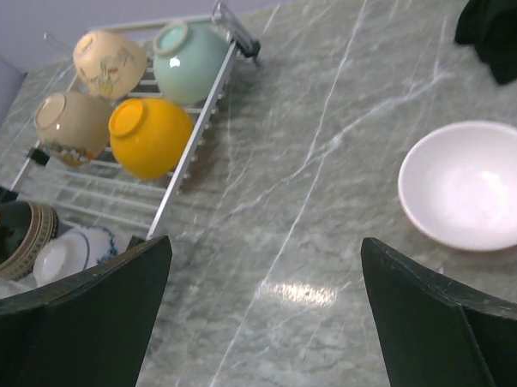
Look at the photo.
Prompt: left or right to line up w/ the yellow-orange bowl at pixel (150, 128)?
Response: Left.

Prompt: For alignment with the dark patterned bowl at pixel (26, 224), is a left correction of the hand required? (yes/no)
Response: Yes.

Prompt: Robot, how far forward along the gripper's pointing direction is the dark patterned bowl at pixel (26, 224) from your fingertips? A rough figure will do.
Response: 17 centimetres.

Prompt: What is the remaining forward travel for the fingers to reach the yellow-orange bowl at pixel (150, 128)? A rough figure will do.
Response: 24 centimetres.

